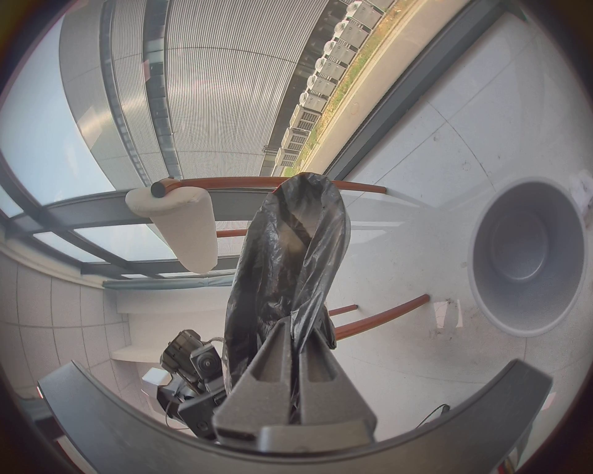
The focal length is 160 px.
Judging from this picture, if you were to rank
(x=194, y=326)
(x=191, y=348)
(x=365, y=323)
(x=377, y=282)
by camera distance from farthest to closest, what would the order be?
(x=194, y=326) → (x=377, y=282) → (x=365, y=323) → (x=191, y=348)

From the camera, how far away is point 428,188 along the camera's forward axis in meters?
0.39

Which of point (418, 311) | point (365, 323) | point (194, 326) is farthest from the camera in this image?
point (194, 326)

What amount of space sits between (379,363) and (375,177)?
79.6cm

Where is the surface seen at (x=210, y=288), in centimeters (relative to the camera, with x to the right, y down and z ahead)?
(-151.8, 90.4, 256.7)

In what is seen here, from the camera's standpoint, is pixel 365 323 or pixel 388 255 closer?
pixel 365 323

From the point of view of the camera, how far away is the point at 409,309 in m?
0.35

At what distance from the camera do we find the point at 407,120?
41.4cm

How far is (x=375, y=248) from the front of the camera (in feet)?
1.94

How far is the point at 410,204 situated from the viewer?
449 millimetres

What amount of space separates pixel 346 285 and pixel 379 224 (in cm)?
35.1

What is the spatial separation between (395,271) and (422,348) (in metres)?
0.29

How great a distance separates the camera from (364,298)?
0.64m

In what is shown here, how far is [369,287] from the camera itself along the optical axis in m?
0.62

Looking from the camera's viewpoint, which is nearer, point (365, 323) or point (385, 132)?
point (365, 323)

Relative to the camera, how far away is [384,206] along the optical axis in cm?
54.6

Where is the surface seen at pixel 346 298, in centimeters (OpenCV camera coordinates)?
(25.4, 30.5, 75.4)

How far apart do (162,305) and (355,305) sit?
9.917 ft

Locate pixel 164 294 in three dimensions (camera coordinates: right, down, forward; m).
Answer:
(-2.296, 1.002, 2.216)

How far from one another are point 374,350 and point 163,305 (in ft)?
10.16

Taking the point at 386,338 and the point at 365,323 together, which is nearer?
the point at 365,323

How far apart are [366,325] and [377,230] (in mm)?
391

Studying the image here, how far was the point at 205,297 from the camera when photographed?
2456 mm
